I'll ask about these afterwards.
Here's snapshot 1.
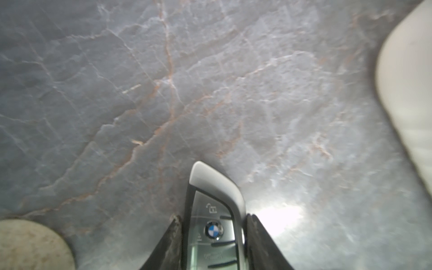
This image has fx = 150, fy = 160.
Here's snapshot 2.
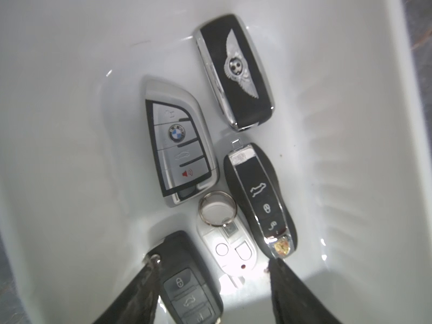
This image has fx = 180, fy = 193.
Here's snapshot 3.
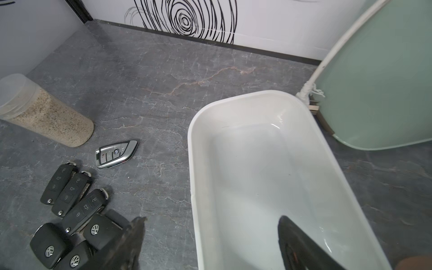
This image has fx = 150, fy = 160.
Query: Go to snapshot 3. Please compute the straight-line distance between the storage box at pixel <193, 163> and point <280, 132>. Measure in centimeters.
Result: 15.6
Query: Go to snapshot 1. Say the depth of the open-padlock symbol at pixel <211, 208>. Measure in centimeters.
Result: 8.6
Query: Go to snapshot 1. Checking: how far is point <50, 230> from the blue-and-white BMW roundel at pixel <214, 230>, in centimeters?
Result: 9.5
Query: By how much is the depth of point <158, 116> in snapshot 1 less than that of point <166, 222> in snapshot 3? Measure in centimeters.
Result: 12.8
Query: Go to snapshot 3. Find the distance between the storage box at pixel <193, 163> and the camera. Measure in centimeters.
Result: 18.7
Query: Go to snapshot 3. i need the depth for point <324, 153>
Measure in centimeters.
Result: 17.6
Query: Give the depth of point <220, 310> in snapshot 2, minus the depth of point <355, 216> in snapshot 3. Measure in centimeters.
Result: -2.6
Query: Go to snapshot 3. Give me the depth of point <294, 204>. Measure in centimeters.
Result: 21.2
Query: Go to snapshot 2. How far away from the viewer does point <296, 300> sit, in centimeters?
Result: 6.6
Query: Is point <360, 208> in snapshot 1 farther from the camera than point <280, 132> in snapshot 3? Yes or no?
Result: no
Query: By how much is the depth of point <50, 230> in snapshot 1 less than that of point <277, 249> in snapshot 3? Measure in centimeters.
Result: 10.6
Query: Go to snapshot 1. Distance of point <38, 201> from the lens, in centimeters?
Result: 8.8
